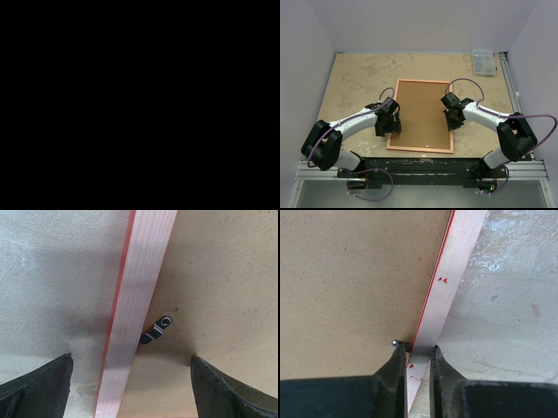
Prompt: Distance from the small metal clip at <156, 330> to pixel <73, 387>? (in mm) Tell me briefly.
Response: 81 mm

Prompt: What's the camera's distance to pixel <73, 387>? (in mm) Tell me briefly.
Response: Estimated at 170 mm.

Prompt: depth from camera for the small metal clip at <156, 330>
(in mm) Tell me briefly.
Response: Approximately 142 mm.

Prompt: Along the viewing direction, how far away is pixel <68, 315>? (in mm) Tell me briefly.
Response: Looks like 132 mm.

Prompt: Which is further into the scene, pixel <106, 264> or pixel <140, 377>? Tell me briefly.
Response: Pixel <140, 377>, by depth.

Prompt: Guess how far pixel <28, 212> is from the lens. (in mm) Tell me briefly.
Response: Somewhere near 100 mm.

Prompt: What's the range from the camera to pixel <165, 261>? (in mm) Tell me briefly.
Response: Looks like 119 mm.

